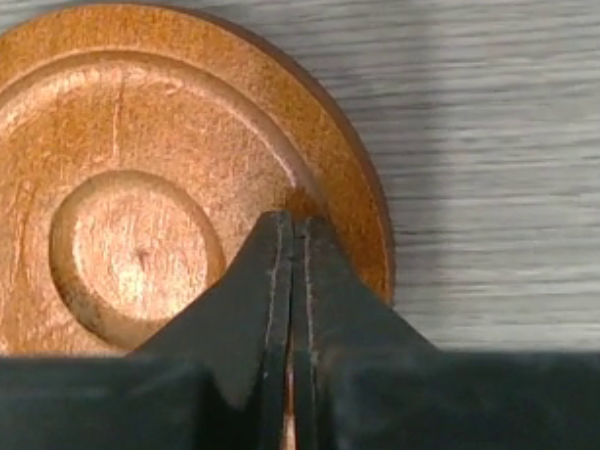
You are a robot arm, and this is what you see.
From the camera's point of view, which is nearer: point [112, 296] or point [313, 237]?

point [313, 237]

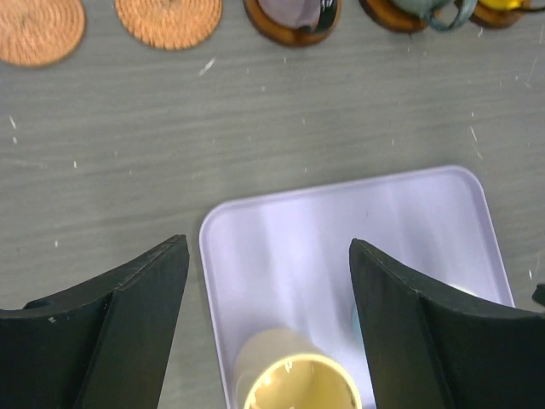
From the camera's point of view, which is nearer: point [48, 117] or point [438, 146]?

point [48, 117]

